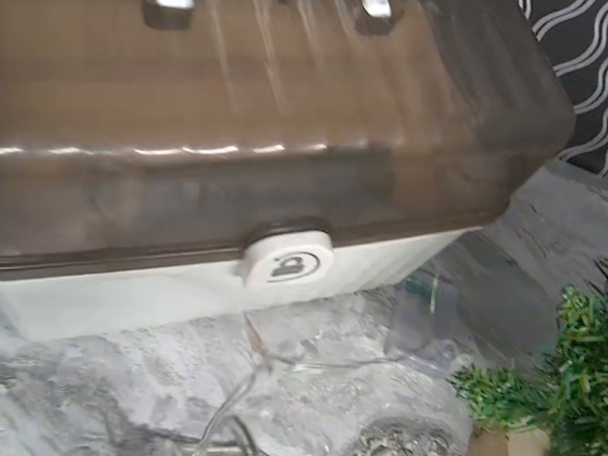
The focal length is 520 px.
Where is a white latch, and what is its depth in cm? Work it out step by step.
Location: (285, 258)
Endpoints: (242, 265), (333, 253)
Size in the image = √((333 − 242)² + (265 − 253)²) = 92 px
Actual size ≈ 4.9 cm
Depth = focal length × actual size ÷ size in the image = 520 × 4.9 ÷ 92 = 27.7 cm
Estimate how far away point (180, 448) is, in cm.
36.6
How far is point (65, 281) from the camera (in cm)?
26.2
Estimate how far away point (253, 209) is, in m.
0.25
